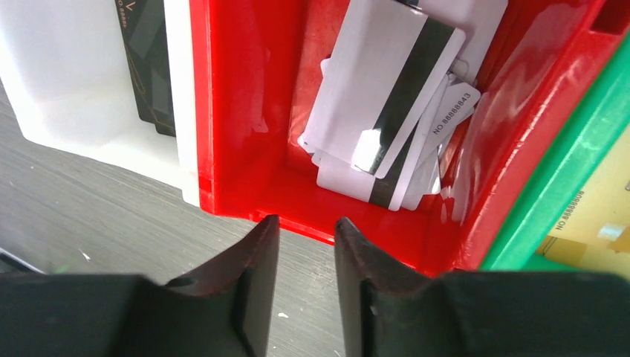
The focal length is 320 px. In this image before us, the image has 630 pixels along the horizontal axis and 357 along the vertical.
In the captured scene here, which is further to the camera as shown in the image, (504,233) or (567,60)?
(504,233)

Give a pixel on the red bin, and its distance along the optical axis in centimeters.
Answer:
[245, 112], 14.4 centimeters

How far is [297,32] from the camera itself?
0.542ft

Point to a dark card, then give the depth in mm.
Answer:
[153,52], 198 mm

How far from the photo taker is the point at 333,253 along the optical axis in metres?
0.248

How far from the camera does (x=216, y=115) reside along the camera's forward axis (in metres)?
0.125

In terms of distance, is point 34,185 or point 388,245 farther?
point 34,185

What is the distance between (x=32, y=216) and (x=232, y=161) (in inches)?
16.44

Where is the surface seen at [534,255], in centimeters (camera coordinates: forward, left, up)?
(17.9, -12.6, -4.1)

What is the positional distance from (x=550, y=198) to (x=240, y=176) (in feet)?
0.411

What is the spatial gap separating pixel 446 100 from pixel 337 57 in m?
0.057

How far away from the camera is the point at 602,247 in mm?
167

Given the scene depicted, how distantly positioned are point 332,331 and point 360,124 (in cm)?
20.9

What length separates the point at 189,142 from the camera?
136 mm

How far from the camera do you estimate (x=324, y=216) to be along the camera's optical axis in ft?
0.616

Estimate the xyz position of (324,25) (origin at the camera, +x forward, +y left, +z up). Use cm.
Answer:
(16.3, -0.7, 8.0)

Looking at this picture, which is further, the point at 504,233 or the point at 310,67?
the point at 310,67

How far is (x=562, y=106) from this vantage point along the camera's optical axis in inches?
3.27

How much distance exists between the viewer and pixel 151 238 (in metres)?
0.330
